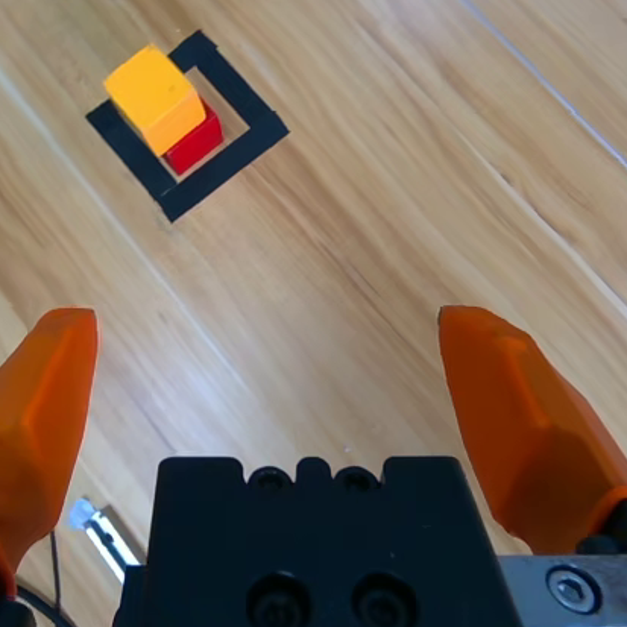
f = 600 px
The yellow cube at <149, 88> is roughly 5.2 cm across.
